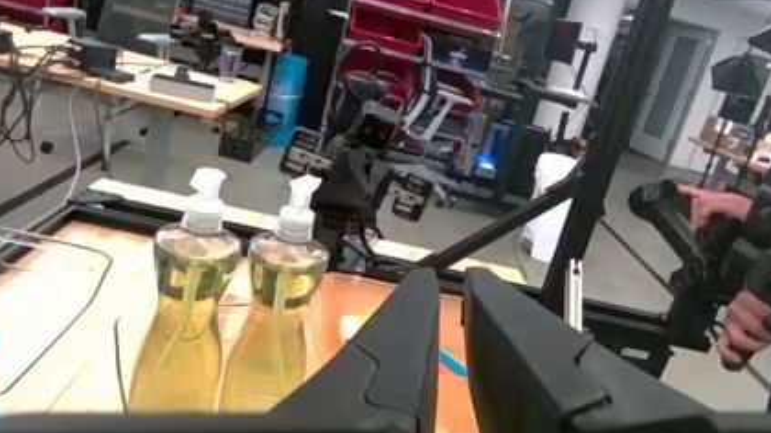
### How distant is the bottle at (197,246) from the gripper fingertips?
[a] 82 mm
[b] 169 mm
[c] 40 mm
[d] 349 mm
[d] 349 mm

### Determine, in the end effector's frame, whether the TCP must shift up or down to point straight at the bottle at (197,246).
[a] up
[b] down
[b] down

